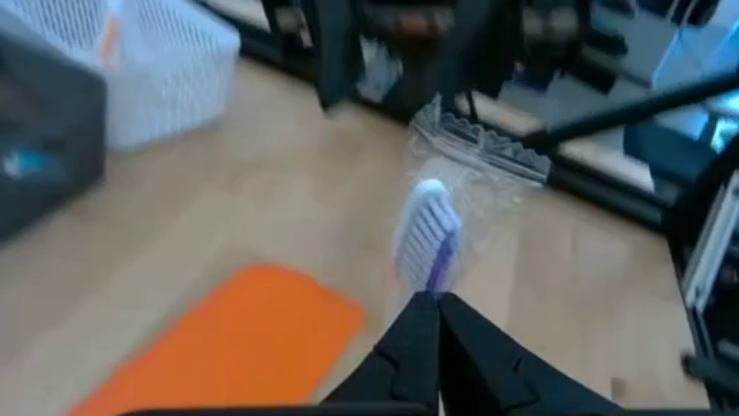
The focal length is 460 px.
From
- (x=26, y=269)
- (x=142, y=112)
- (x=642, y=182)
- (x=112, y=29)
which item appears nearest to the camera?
(x=26, y=269)

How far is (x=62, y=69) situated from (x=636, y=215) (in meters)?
0.594

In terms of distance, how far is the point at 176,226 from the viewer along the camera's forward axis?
0.370m

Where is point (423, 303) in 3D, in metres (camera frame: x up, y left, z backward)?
(-0.020, -0.012, -0.097)

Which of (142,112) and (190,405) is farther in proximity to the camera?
(142,112)

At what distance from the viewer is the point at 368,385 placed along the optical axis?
63 millimetres

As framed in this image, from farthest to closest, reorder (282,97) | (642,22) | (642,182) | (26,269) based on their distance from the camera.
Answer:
(642,22) → (642,182) → (282,97) → (26,269)

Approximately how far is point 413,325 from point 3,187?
0.320 m

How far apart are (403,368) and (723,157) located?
56.3 centimetres

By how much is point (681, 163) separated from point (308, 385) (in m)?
1.877

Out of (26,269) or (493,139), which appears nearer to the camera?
(26,269)

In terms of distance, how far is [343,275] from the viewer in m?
0.376

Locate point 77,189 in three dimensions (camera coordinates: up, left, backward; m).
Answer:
(0.014, 0.221, -0.360)

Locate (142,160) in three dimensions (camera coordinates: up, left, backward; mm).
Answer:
(41, 200, -417)

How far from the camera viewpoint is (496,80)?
0.251 m

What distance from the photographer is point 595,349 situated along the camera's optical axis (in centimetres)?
38.3

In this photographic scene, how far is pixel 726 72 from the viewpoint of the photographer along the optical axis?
0.439 meters

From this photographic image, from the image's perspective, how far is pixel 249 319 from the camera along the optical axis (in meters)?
0.320

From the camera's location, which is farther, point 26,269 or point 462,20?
point 26,269

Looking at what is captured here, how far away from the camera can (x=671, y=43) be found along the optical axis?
1.020m

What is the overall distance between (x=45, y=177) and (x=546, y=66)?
33.1cm

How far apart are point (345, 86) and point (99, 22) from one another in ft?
1.358

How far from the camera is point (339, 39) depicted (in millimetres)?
235
